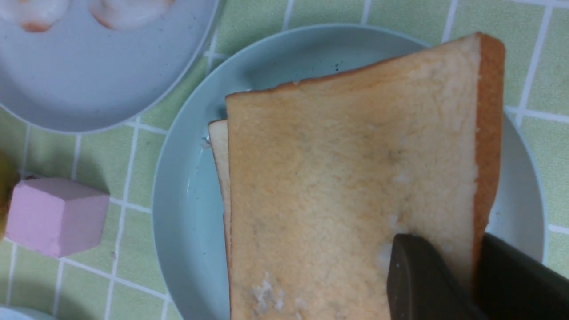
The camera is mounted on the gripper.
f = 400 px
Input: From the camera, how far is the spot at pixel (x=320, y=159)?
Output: about 137 millimetres
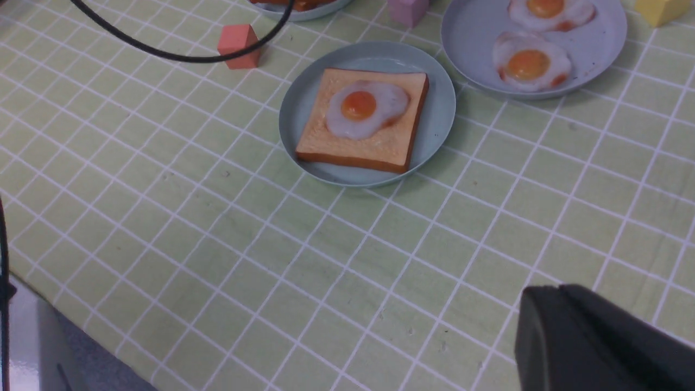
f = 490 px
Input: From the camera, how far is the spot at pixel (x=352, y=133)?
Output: about 495 millimetres
